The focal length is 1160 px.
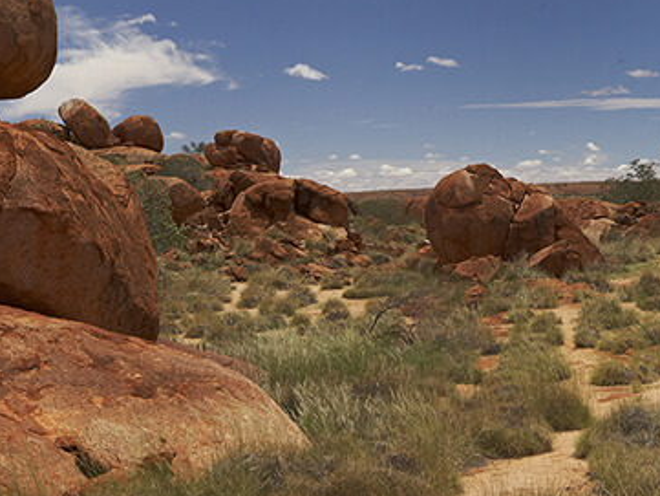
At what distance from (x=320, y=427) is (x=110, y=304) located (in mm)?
1923

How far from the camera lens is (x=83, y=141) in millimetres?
44047

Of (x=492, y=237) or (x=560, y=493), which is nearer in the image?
(x=560, y=493)

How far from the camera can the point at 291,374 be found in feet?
37.1

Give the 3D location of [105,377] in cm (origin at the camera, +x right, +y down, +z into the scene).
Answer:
(-151, 87, 802)

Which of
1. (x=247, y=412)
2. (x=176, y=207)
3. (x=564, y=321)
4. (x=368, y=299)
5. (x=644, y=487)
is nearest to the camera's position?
(x=644, y=487)

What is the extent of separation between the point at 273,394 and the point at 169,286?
11896 millimetres

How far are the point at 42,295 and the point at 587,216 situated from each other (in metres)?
25.6

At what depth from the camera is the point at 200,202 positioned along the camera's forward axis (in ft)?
113

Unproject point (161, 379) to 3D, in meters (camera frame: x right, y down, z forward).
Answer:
(-1.16, 0.91, 8.24)

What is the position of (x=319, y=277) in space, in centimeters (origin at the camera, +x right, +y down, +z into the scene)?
(-21, 60, 2458)

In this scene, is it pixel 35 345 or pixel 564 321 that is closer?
pixel 35 345

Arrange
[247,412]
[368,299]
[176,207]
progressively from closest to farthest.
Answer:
[247,412]
[368,299]
[176,207]

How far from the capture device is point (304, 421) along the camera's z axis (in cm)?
912

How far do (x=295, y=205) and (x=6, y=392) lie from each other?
26.3m

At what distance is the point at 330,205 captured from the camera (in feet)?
112

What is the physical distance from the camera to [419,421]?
9.05 metres

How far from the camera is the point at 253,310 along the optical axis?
66.1 feet

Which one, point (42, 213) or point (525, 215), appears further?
point (525, 215)

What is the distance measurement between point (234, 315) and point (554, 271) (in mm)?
6644

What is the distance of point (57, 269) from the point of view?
8.87 meters

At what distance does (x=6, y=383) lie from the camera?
762 cm

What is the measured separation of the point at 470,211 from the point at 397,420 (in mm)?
14815
